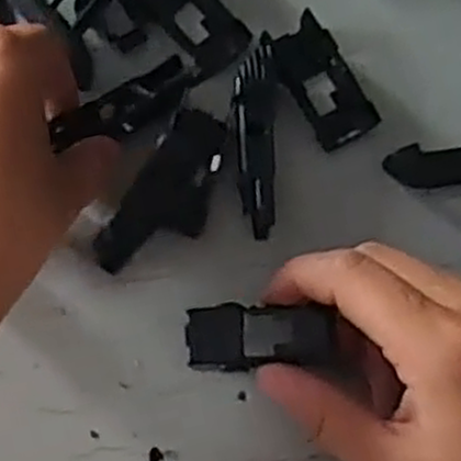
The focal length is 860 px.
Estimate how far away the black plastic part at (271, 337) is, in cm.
29.9
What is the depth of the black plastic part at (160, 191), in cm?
32.8
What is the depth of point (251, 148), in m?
0.32
